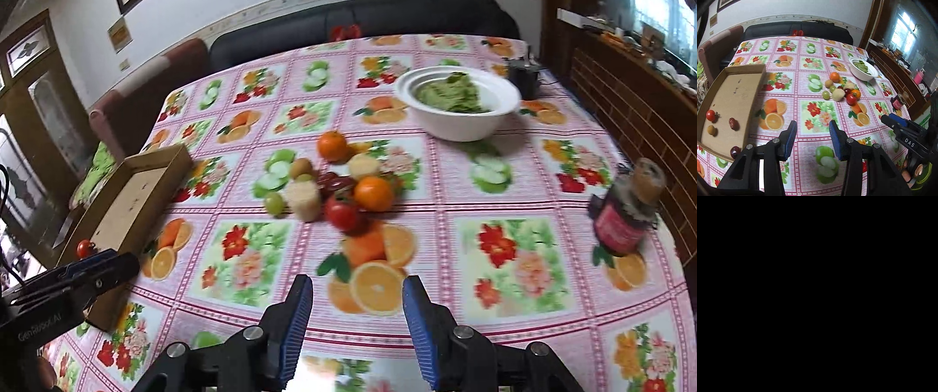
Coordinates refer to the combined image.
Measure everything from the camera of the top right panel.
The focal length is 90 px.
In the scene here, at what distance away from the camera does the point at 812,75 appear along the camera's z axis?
32.9 centimetres

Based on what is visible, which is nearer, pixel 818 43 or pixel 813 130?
pixel 813 130

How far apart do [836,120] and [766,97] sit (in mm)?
200

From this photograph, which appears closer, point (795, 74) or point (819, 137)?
point (819, 137)

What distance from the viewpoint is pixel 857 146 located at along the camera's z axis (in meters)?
0.07

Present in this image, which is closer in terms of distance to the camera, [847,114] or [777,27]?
[847,114]

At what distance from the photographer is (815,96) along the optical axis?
27.2 centimetres

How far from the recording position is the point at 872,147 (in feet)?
0.21

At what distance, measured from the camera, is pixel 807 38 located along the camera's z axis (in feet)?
1.49

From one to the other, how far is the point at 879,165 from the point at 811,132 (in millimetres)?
171

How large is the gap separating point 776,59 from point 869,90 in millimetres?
419

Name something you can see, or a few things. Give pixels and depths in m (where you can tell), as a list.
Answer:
- fruit-print cloth (817, 111): 0.240 m
- small yellow fruit (711, 129)
- tomato (710, 115)
- black sofa (795, 28): 1.071 m
- dark fruit (734, 151)
- shallow cardboard tray (757, 84)

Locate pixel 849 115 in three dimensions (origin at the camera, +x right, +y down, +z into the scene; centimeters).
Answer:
(10.5, 4.7, 24.7)

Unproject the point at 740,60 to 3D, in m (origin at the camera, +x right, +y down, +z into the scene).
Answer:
(-0.355, -0.188, 0.321)

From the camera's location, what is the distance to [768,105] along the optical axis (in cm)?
22.5

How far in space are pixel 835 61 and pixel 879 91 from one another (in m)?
0.26

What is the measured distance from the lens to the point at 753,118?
19.3 cm

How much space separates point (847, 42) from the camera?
1.31m
